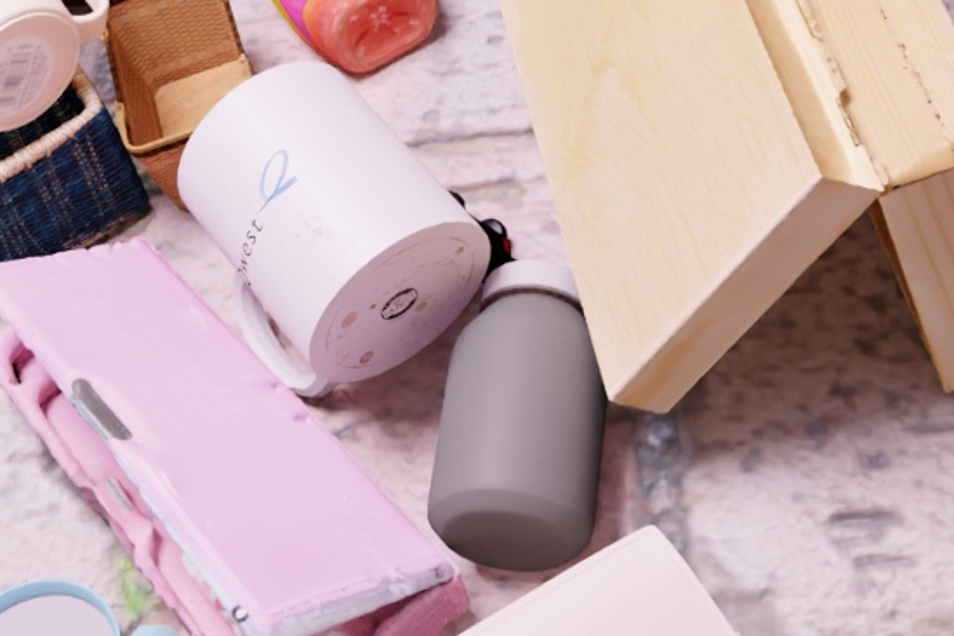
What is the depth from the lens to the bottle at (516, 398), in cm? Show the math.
Edge pixels: (547, 262), (502, 571)
Real size parallel to the image plane ≈ 11.5 cm
Size in the image = √((547 - 502)² + (571 - 262)²) = 312 px
Focal length ≈ 1590 px
Depth = focal length · real size / size in the image = 1590 · 11.5 / 312 = 58.6 cm
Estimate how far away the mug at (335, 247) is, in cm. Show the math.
Edge pixels: (208, 111), (427, 347)
Real size parallel to the image plane ≈ 12.8 cm
Size in the image = √((427 - 208)² + (347 - 111)²) = 322 px
Depth = focal length · real size / size in the image = 1590 · 12.8 / 322 = 63.2 cm
